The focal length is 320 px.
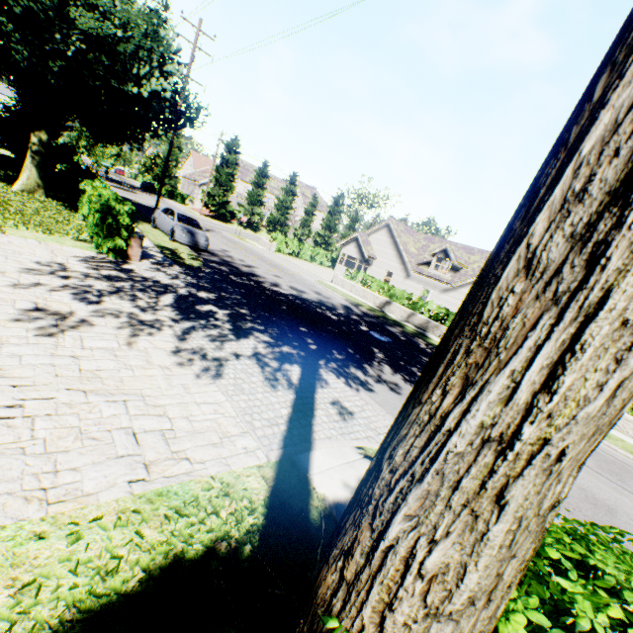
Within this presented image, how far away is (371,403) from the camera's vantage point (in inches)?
285

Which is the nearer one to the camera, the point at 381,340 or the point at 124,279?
the point at 124,279

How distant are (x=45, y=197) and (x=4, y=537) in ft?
64.6

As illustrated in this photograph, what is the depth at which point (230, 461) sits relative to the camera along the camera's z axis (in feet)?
13.5

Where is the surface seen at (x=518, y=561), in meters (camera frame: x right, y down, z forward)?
(0.57, 0.69, 0.90)

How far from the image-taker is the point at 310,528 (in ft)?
11.6

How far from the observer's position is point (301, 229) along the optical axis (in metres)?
58.3

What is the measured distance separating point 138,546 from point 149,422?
67.0 inches

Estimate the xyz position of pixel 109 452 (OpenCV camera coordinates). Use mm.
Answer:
(-2343, 1537, 3578)

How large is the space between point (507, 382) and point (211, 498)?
3.66 metres

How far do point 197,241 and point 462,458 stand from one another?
18.3 meters

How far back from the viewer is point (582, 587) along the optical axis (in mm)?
1144

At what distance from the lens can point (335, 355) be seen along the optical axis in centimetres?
944

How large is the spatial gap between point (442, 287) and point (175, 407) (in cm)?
2905

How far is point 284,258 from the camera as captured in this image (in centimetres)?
3172

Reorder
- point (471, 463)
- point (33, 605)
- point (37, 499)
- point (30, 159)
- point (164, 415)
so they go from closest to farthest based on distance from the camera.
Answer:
1. point (471, 463)
2. point (33, 605)
3. point (37, 499)
4. point (164, 415)
5. point (30, 159)

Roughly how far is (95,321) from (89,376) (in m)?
2.02

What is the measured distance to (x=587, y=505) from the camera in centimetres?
638

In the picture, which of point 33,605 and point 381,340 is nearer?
point 33,605

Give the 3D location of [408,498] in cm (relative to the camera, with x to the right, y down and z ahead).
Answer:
(28, 54, 94)

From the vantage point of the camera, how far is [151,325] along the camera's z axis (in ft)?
22.8

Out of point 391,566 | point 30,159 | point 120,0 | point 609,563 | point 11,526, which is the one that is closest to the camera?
point 391,566

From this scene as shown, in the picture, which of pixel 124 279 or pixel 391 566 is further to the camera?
pixel 124 279
